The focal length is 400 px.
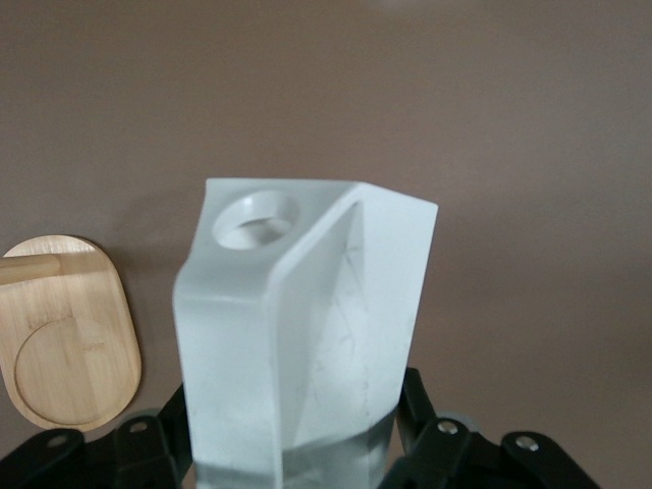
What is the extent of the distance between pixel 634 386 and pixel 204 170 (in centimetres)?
62.5

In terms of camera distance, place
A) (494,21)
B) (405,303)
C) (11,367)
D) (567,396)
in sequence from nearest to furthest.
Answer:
(405,303) → (11,367) → (494,21) → (567,396)

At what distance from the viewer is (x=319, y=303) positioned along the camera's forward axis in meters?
0.123

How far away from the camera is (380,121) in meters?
0.472

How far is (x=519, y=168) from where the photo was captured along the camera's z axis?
1.632 ft

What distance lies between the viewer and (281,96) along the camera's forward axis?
0.455 m

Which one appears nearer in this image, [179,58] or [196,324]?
[196,324]

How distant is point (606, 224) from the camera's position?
51.7cm

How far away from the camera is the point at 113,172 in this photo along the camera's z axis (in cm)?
43.4

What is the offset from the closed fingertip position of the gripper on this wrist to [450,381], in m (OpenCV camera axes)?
(0.163, 0.105, 0.331)

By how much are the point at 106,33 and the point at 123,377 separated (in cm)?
37.9

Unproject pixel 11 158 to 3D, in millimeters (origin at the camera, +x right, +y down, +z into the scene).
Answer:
(-340, -97, 419)

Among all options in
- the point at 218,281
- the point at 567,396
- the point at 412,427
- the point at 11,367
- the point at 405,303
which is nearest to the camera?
the point at 218,281

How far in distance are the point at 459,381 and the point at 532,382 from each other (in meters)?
0.100

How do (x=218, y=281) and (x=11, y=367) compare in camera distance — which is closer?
(x=218, y=281)

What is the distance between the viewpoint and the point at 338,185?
122mm

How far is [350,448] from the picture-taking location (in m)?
0.147

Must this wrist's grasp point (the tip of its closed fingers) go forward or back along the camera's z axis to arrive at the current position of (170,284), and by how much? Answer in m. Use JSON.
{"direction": "forward", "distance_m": 0.281}

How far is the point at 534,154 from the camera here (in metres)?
0.500

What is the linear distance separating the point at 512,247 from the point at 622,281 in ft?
0.549

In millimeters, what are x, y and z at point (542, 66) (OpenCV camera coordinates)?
(271, -231, 497)

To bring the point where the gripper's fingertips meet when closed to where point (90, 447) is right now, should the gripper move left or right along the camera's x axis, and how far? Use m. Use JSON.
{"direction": "left", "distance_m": 0.056}

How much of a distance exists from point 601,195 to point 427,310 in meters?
0.280

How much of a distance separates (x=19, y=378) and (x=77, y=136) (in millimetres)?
269

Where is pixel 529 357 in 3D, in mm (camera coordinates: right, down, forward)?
(259, 140, 508)

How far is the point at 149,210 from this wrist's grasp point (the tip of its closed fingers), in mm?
351

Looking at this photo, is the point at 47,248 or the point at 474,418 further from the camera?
the point at 474,418
